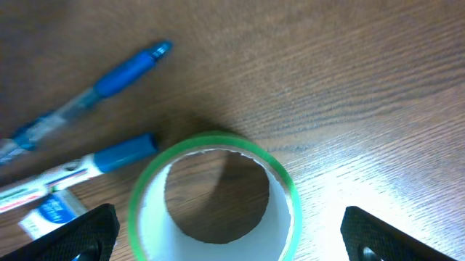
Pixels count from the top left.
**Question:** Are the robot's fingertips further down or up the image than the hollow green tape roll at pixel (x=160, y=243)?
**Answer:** Up

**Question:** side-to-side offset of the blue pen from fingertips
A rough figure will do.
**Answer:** 14 cm to the left

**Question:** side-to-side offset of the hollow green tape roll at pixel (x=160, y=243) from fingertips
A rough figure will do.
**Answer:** 4 cm to the left

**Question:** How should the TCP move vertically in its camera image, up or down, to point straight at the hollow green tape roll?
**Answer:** Down

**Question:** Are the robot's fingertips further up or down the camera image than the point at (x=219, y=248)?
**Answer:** Up

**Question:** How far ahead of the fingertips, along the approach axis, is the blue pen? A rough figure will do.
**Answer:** 6 cm

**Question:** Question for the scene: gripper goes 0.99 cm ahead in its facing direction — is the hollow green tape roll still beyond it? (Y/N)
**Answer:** Y

